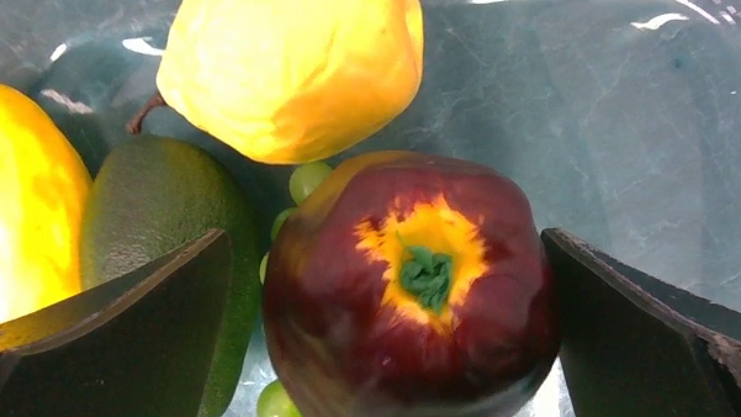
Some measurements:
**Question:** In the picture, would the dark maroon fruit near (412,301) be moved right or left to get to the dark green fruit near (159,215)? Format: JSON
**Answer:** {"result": "left"}

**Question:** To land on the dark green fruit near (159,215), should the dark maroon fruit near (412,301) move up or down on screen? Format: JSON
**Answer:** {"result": "up"}

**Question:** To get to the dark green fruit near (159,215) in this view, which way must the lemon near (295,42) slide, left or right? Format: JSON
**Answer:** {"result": "left"}

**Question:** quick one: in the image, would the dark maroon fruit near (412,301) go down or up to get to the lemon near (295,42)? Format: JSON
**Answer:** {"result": "up"}

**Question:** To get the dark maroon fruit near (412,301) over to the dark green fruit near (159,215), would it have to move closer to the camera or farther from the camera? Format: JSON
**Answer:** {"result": "farther"}

